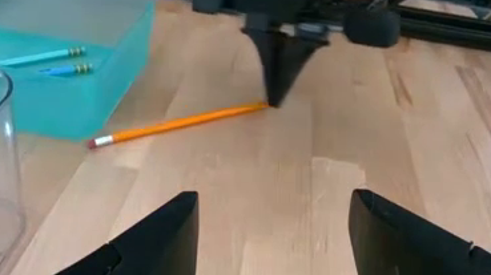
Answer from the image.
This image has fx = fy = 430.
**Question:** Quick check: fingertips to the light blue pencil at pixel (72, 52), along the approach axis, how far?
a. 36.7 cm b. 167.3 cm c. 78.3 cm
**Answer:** a.

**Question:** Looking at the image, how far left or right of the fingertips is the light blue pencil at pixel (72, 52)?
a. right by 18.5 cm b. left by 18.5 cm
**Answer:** b.

